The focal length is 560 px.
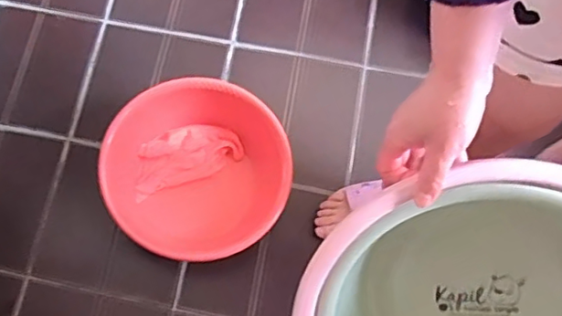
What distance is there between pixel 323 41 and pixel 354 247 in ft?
2.758

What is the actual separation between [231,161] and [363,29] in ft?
1.449

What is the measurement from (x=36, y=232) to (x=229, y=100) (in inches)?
19.25

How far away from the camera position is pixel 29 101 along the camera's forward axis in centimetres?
116.6

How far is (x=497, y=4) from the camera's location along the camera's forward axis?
0.423m

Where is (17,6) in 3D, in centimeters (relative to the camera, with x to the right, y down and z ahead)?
(-61.7, -35.7, 124.7)

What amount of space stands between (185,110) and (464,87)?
2.473ft

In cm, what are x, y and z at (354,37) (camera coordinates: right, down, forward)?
(16.1, -27.2, 131.6)

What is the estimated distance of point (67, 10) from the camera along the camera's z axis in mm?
1267

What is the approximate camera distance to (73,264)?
1081mm

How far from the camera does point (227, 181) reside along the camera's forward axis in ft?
3.817

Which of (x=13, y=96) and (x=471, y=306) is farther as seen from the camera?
(x=13, y=96)

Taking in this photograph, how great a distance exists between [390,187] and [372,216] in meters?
0.031

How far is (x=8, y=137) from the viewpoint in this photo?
113.4 cm

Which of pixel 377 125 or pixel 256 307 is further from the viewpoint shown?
pixel 377 125

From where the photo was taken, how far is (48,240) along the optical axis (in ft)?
3.546

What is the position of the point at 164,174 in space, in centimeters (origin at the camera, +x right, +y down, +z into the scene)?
(-24.2, 3.5, 113.8)

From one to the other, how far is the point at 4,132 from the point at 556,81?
100.5 cm

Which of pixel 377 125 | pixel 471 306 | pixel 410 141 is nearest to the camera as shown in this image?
pixel 410 141

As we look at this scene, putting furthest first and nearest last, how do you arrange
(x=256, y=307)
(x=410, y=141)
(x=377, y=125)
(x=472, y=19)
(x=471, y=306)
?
(x=377, y=125) → (x=256, y=307) → (x=471, y=306) → (x=410, y=141) → (x=472, y=19)

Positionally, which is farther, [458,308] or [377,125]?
[377,125]

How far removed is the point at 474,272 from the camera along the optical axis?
2.125 feet

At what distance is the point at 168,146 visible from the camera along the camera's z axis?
1143 millimetres
